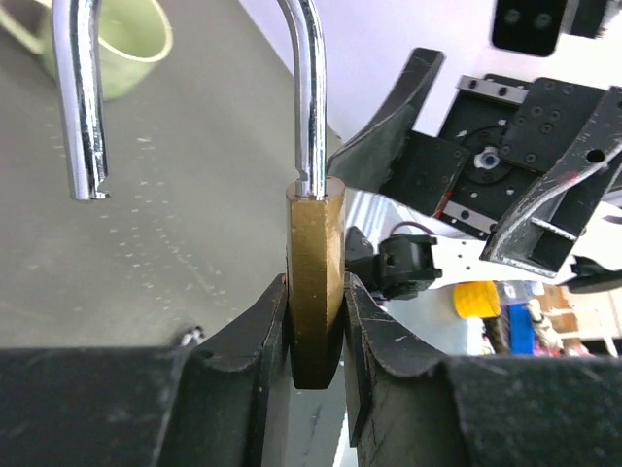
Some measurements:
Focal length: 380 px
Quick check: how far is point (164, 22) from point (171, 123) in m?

about 0.114 metres

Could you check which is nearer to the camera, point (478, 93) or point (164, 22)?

point (478, 93)

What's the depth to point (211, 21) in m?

about 0.537 metres

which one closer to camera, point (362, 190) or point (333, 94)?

point (362, 190)

